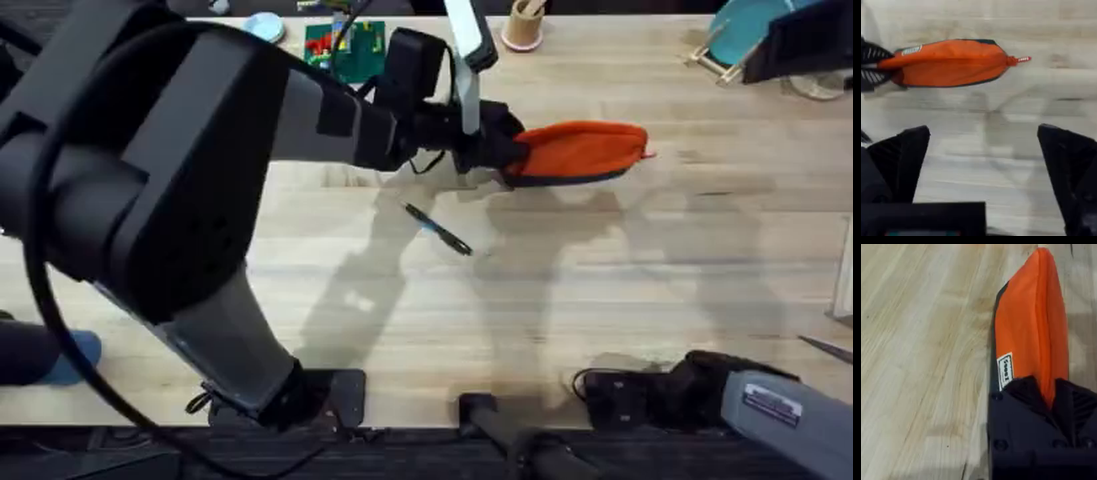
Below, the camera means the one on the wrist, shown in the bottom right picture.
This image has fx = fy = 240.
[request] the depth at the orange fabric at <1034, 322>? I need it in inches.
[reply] Approximately 7.8 in.
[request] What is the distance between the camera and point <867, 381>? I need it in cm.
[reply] It's about 28.3 cm away.
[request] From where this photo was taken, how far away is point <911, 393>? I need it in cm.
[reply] It's roughly 27.4 cm from the lens.
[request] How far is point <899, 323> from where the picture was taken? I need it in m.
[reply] Roughly 0.331 m from the viewpoint.
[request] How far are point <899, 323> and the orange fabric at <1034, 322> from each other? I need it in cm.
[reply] Approximately 20.5 cm.
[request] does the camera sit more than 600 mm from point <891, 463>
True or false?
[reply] False.
